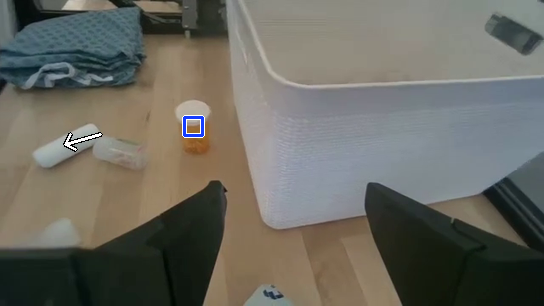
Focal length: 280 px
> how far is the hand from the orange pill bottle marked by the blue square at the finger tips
27.0cm.
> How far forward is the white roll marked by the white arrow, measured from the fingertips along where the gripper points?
23.8cm.
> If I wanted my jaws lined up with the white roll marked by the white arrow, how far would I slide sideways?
Left by 27.6cm.
